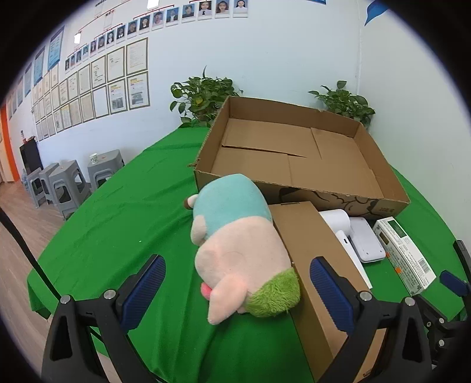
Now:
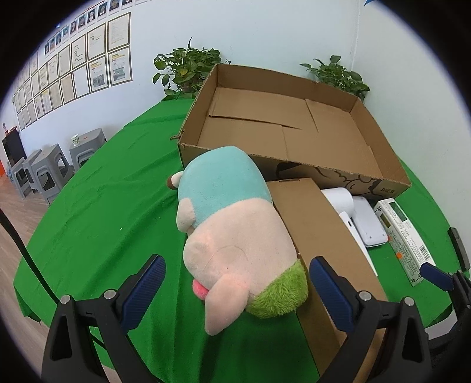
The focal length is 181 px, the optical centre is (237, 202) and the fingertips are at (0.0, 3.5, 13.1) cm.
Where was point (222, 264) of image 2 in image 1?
[226, 266]
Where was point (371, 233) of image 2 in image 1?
[368, 249]
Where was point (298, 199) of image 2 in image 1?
[295, 219]
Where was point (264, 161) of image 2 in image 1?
[268, 186]
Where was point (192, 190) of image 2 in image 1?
[205, 209]
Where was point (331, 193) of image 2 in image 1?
[328, 214]
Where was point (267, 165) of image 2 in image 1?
[270, 190]
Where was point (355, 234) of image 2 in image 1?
[349, 251]
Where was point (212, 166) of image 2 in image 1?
[222, 190]
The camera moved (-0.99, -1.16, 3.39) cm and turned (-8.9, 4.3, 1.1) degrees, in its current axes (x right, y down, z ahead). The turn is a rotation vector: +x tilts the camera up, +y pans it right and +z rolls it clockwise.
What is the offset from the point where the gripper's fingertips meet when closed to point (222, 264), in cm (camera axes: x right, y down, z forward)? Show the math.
In image 1: (226, 266)
Lens distortion: small
Corrected for the turn = (226, 266) rotated by (8.9, -4.3, -1.1) degrees = (214, 236)
Parallax in y = 236 - 264 = -28 px
Pixels from centre = 236 - 202 = 34 px
Depth = (focal length * move down - pixels from centre * move ahead) / parallax = (181 * (-1.16) - 34 * 3.39) / (-28) = (-209.96 - 115.26) / (-28) = -325.22 / (-28) = 11.6 cm
Right of the camera = (x - centre x) * depth / focal length = (222 - 237) * 11.6 / 181 = -1.0 cm
Down from the camera = (y - centre y) * depth / focal length = (264 - 202) * 11.6 / 181 = 4.0 cm
Offset = (right, down, depth) - fingertips = (-1.0, 4.0, 11.6) - (0.0, 3.5, 13.1) = (-1.0, 0.5, -1.5) cm
Between the fingers? yes
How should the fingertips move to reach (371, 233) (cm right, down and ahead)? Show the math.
In image 1: (368, 249)
Lens distortion: noticeable, but triangulation still works here
Corrected for the turn = (368, 249) rotated by (8.9, -4.3, -1.1) degrees = (346, 216)
Parallax in x = 346 - 371 = -25 px
Pixels from centre = 346 - 237 = 109 px
Depth = (focal length * move right - pixels from centre * move ahead) / parallax = (181 * (-0.99) - 109 * 3.39) / (-25) = (-179.19 - 369.51) / (-25) = -548.7 / (-25) = 21.9 cm
Right of the camera: about 20.7 cm
Down from the camera: about 4.7 cm
Offset = (right, down, depth) - fingertips = (20.7, 4.7, 21.9) - (0.0, 3.5, 13.1) = (20.7, 1.2, 8.8) cm
Between the fingers? no
